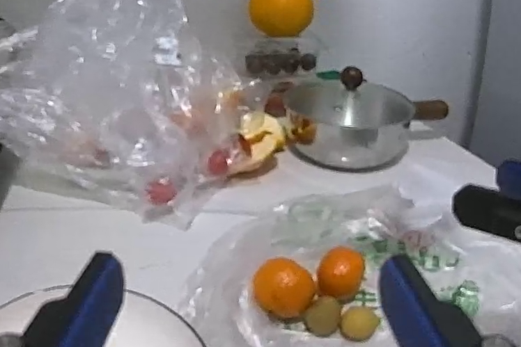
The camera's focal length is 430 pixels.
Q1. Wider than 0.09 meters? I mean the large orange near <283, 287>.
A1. no

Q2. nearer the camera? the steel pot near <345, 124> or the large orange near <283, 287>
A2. large orange

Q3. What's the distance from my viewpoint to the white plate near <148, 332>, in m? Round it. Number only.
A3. 0.25

